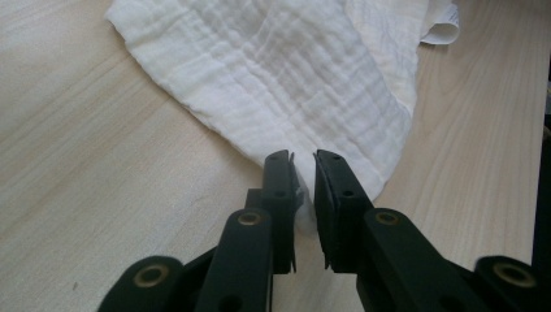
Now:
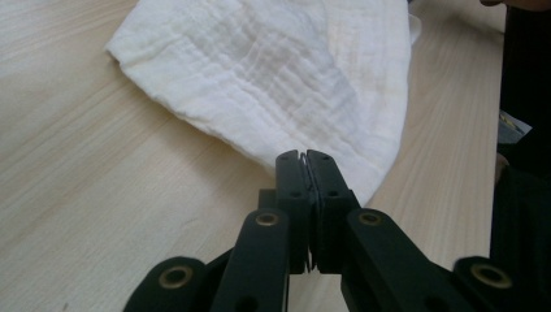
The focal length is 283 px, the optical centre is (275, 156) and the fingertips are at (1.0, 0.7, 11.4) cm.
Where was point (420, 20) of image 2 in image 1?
out of view
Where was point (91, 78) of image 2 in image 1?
[93, 49]
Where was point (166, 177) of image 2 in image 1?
[175, 152]
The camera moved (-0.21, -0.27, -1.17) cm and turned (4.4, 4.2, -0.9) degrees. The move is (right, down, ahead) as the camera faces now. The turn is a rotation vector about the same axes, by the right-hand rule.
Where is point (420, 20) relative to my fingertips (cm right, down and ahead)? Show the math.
Same point in image 1: out of view, so can't triangulate
Depth by eye ≈ 28.9 cm
Right of the camera ≈ 14.9 cm
Down from the camera ≈ -14.1 cm
From the fingertips = (right, down, depth) − fingertips = (14.9, -14.1, 28.9) − (1.0, 0.7, 11.4) = (13.9, -14.8, 17.5) cm
Between the fingers? no
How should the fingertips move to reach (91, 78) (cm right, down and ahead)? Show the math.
Same point in image 1: (93, 49)
Lens distortion: small
With the camera's turn undone = (93, 49) rotated by (-4.4, -4.2, 0.9) degrees = (69, 65)
Disparity in x = 69 − 91 = -22 px
Pixels from centre = 69 − 275 = -206 px
Depth = (focal length × move right − pixels from centre × move ahead) / disparity = (283 × (-0.21) − (-206) × (-1.17)) / (-22) = (-59.43 − 241.02) / (-22) = -300.45 / (-22) = 13.7 cm
Right of the camera = (x − centre x) × depth / focal length = (91 − 275) × 13.7 / 283 = -8.9 cm
Down from the camera = (y − centre y) × depth / focal length = (78 − 156) × 13.7 / 283 = -3.8 cm
From the fingertips = (right, down, depth) − fingertips = (-8.9, -3.8, 13.7) − (1.0, 0.7, 11.4) = (-9.9, -4.5, 2.3) cm
Between the fingers? no
